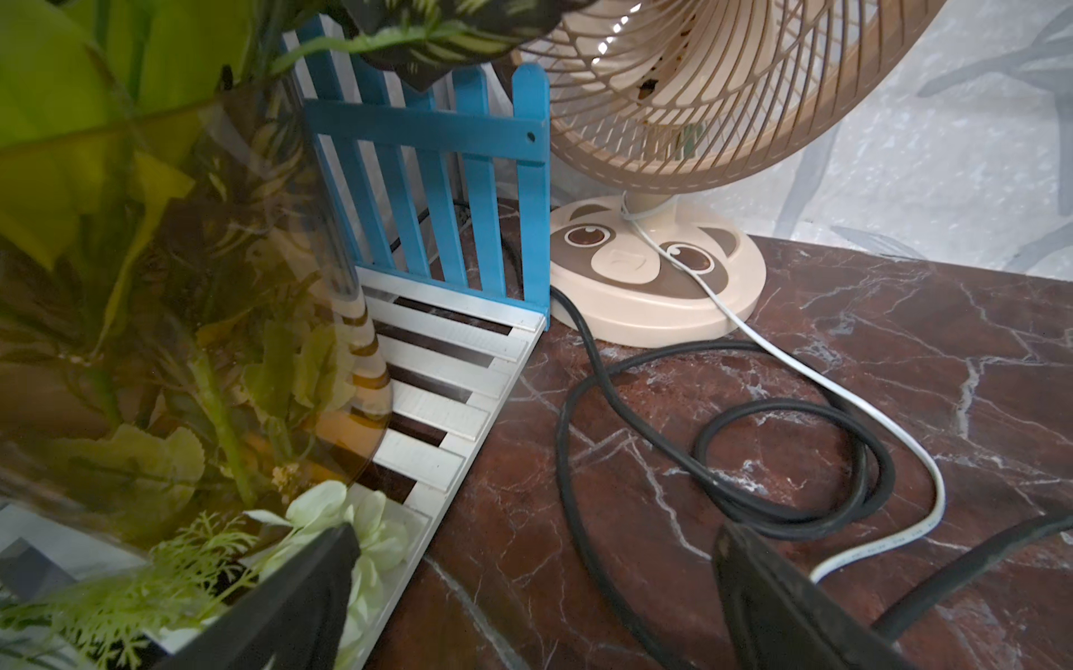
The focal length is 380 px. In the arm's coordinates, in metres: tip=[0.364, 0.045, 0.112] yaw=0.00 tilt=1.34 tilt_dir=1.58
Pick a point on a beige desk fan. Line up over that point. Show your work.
Beige desk fan: at (685, 104)
Spot straight below the gripper: (541, 654)
Error right in the image ≈ 0.093 m
Error up in the image ≈ 0.215 m
Image right, in the arm's axes = (cos(yaw), sin(yaw)) = (cos(0.00), sin(0.00)) = (1.000, 0.000)
Image up, in the arm's axes = (-sin(yaw), cos(yaw)) = (0.000, 1.000)
Move = error right * image right + error up * image up = 0.093 * (1.000, 0.000) + 0.215 * (0.000, 1.000) = (0.093, 0.215) m
New position = tip + move = (0.364, 0.045) + (0.093, 0.215) = (0.457, 0.260) m
Distance to move = sqrt(0.093^2 + 0.215^2) = 0.234 m
Lined up to begin with (within 0.02 m)? 0.234 >= 0.02, so no
